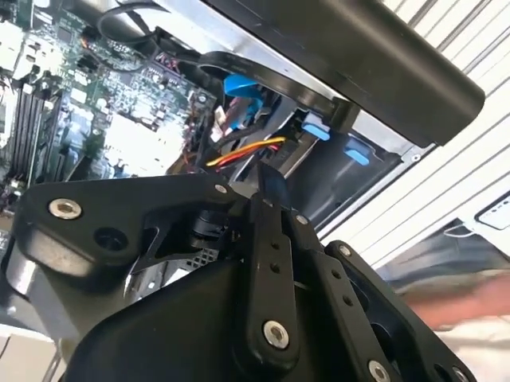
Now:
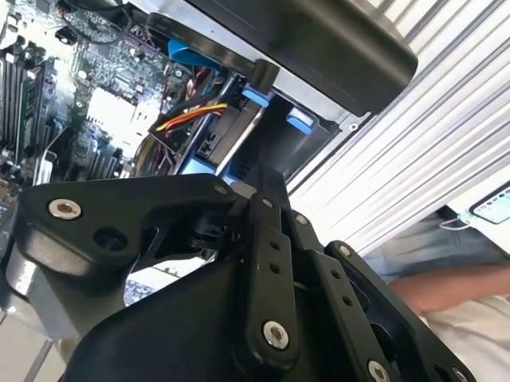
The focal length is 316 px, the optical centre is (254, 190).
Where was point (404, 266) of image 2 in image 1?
[408, 274]
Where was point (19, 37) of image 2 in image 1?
[34, 66]
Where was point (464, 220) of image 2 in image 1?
[469, 227]
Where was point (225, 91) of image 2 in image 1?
[284, 125]
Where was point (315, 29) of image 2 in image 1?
[391, 67]
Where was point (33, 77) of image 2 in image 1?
[51, 107]
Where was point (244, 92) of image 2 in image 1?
[305, 127]
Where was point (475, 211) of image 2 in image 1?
[480, 218]
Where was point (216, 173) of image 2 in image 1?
hidden
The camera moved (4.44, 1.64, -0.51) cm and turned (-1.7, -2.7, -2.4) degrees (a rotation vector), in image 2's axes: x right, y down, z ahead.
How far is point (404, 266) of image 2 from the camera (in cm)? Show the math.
Same point in image 1: (408, 274)
Lens distortion: small
With the camera's turn undone = (408, 274) rotated by (1.7, 2.7, 2.4) degrees = (422, 273)
Shift in x = 422 - 404 = 18 px
Pixels from centre = 422 - 254 = 168 px
Depth = (focal length * move right - pixels from centre * move ahead) / shift = (316 * 4.44 - 168 * (-0.51)) / 18 = (1403.04 - (-85.68)) / 18 = 1488.72 / 18 = 82.7 cm
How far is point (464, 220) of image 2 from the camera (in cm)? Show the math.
Same point in image 1: (469, 227)
Lens distortion: small
With the camera's turn undone = (469, 227) rotated by (1.7, 2.7, 2.4) degrees = (489, 228)
Shift in x = 489 - 464 = 25 px
Pixels from centre = 489 - 254 = 235 px
Depth = (focal length * move right - pixels from centre * move ahead) / shift = (316 * 4.44 - 235 * (-0.51)) / 25 = (1403.04 - (-119.85)) / 25 = 1522.89 / 25 = 60.9 cm
